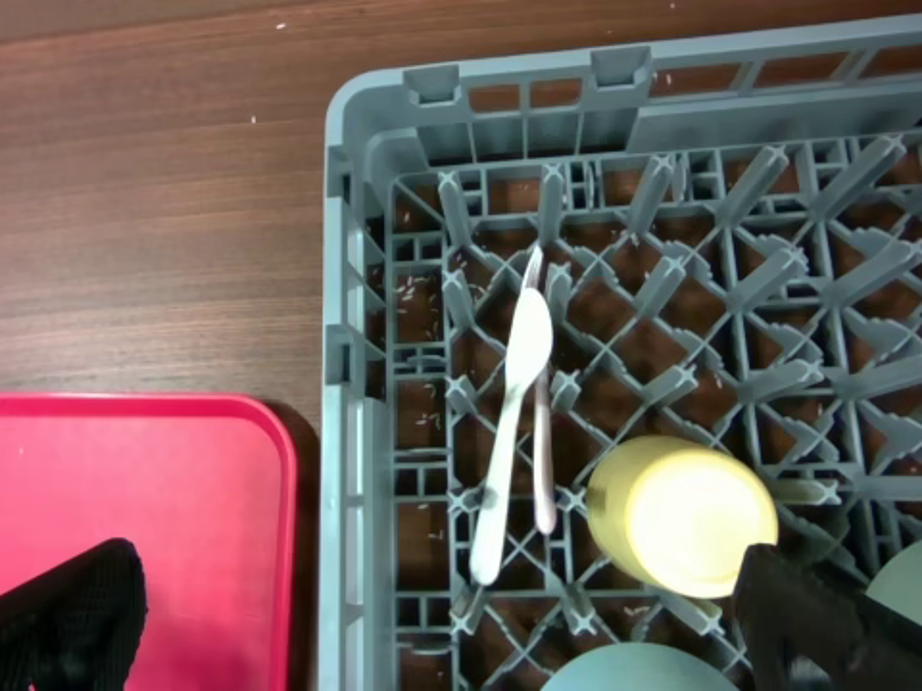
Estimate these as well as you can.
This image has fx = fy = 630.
If the gripper must move toward the cup, should it shift left or right in the camera image?
right
If this image were split down the middle into two tiles, which tile would lack the cup, left or right?
left
